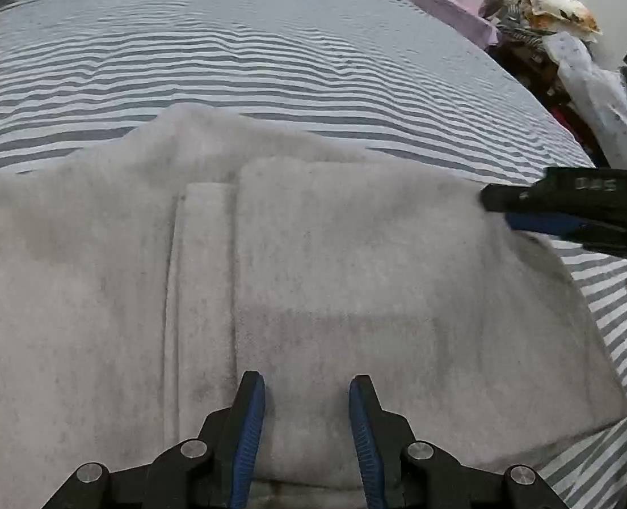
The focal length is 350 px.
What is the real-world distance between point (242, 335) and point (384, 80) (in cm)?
34.3

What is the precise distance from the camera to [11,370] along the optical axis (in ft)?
0.32

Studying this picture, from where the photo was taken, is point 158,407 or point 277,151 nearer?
point 158,407

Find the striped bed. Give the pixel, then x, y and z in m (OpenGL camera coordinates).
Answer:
[244,51], at (-0.068, 0.210, -0.310)

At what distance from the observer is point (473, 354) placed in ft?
0.51

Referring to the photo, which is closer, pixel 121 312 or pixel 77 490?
pixel 77 490

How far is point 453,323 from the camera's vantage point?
6.22 inches

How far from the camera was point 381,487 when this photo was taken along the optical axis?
0.07 metres

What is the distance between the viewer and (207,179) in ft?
0.57

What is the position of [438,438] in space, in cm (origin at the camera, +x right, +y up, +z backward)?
(5.4, -7.7, -12.6)

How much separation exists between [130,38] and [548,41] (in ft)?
6.40

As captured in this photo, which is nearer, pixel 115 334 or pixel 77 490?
pixel 77 490

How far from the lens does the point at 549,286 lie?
0.656ft

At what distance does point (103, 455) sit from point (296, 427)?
73 mm

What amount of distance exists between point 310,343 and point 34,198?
16.8cm

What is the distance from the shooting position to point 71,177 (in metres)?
0.16

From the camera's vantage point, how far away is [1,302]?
0.373 ft

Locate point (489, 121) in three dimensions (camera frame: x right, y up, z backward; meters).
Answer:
(0.235, 0.183, -0.402)
